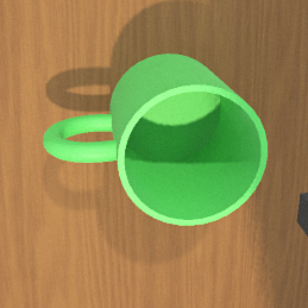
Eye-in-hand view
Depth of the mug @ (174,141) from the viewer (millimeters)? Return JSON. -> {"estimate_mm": 306}
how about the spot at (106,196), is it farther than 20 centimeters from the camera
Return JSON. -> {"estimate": true}
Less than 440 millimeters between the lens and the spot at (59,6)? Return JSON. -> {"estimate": true}
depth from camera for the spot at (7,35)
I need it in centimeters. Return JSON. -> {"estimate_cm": 27.2}
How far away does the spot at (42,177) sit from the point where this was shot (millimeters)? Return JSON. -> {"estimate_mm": 307}
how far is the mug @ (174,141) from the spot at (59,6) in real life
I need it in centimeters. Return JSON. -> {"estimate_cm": 10.6}
